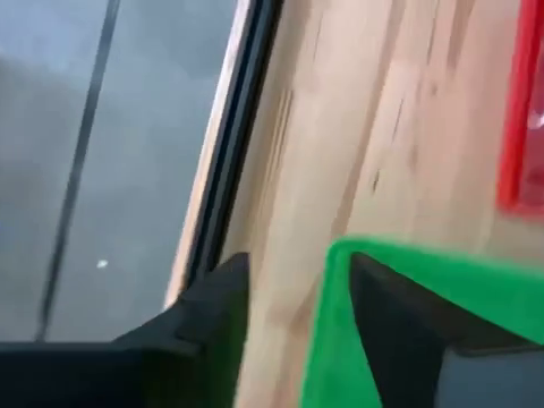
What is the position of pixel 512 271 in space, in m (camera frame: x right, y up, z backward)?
(0.142, -0.040, -0.215)

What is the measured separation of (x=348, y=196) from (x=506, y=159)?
102mm

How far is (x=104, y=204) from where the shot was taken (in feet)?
5.531

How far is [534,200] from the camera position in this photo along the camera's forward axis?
0.211 meters

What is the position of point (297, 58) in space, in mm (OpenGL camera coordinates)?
(21, 118, -297)

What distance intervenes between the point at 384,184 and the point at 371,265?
7.09 inches

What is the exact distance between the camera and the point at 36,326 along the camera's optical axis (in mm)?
1783

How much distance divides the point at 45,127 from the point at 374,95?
2.044 m

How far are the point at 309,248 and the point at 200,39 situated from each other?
1.470 meters

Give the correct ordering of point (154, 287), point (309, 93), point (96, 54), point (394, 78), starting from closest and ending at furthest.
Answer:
point (394, 78) → point (309, 93) → point (154, 287) → point (96, 54)

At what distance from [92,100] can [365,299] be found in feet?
6.490

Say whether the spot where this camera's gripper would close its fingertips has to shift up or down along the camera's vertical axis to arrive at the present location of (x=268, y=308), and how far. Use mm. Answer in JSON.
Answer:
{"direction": "down", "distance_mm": 65}

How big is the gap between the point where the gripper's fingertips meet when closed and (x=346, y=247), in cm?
16.5

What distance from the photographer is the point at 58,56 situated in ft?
6.094

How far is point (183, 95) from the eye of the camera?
1.543 metres

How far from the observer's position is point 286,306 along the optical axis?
11.48 inches

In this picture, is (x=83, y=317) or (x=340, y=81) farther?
(x=83, y=317)

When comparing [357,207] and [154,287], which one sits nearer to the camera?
[357,207]

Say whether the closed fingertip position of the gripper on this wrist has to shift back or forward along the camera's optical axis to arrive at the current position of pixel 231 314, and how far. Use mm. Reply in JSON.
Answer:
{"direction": "back", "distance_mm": 35}

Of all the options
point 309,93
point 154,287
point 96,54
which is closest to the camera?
point 309,93

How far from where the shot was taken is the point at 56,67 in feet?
6.094

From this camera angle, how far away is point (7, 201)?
6.447 feet

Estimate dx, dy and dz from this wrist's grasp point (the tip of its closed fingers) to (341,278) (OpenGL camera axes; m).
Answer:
(0.041, -0.034, -0.159)

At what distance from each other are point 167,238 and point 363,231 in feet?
4.474

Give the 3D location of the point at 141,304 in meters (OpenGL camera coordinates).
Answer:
(-0.560, -0.429, -1.559)

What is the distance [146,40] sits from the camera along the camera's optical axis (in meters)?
1.640
